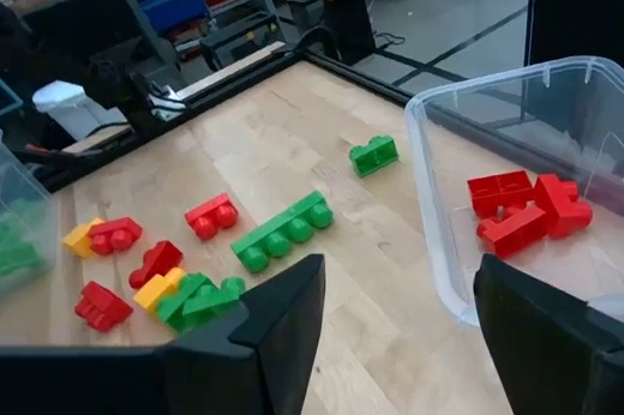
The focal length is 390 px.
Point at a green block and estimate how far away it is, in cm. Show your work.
Location: (264, 242)
Edge pixels: (241, 260), (326, 205)
Size in pixels = √((326 - 241)² + (260 - 205)²) = 101 px
True size ≈ 12.0 cm
Depth = focal length · true size / size in pixels = 390 · 12.0 / 101 = 46.3 cm
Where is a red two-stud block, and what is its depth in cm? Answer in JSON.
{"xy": [102, 307], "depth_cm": 44.9}
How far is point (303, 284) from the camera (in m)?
0.08
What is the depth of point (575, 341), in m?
0.06
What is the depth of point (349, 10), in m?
2.67
